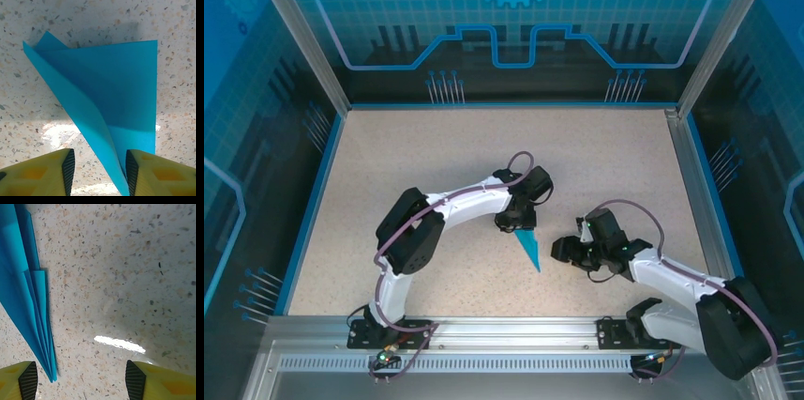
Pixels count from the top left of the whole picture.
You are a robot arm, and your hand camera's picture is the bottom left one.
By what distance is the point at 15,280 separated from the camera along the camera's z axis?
0.151 m

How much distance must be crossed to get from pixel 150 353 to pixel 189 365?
1.9cm

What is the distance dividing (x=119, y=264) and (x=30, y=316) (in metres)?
0.087

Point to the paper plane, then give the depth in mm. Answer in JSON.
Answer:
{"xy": [18, 282], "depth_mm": 150}

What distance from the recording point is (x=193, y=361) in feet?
0.304

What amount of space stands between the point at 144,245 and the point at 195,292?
0.033 metres

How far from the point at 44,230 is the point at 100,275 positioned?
2.32 inches

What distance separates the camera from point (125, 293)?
106mm

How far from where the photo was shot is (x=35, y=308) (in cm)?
14.3

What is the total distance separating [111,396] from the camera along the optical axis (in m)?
0.124

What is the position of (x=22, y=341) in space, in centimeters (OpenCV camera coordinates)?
(-7.5, 3.9, 17.3)

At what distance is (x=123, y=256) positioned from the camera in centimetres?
10.3

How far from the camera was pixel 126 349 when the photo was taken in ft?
0.366

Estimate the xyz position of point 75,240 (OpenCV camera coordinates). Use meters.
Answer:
(-0.015, -0.041, 0.119)

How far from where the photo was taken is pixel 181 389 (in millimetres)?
72

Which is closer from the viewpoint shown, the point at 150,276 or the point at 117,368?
the point at 150,276

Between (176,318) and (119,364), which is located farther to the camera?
(119,364)
